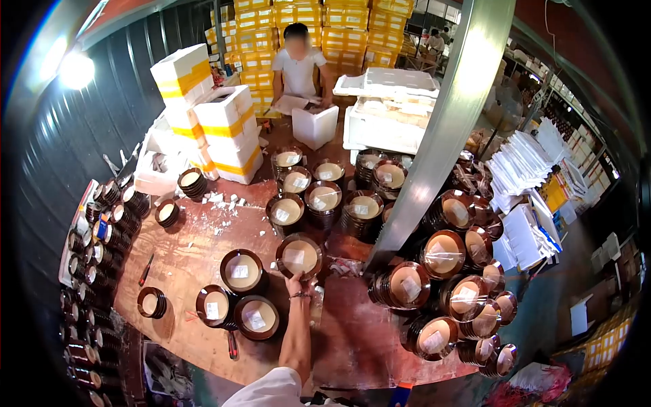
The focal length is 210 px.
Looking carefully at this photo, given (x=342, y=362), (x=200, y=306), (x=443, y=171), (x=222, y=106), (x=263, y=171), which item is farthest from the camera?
(x=263, y=171)

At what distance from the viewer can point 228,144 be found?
36.56 inches

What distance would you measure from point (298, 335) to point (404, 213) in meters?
0.461

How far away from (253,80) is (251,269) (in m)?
2.071

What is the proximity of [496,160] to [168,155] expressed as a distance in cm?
295.2

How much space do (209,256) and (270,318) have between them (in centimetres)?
53.5

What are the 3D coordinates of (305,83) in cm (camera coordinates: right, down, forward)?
(-25.5, -101.8, 151.9)

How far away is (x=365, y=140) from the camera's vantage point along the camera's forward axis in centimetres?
108.2

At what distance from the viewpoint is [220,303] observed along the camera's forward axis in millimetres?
649

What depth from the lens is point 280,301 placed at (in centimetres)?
79.8

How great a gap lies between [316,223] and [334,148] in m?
0.707

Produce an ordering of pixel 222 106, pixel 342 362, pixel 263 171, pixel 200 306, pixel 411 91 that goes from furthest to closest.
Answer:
pixel 263 171, pixel 411 91, pixel 222 106, pixel 342 362, pixel 200 306

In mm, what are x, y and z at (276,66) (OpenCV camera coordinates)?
(-470, -1099, 1329)

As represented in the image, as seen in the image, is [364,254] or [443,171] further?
[364,254]

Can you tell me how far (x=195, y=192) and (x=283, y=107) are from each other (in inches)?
35.43

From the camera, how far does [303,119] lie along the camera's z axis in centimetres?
121.1

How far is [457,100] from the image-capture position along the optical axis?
0.273 m

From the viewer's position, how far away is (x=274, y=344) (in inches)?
29.77

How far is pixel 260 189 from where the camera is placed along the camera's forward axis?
3.847 ft

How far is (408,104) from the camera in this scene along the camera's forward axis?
0.920 metres

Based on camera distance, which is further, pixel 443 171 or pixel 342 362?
pixel 342 362

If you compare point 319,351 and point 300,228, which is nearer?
point 319,351

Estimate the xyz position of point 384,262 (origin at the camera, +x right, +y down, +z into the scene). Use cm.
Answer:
(19.0, 22.4, 78.2)
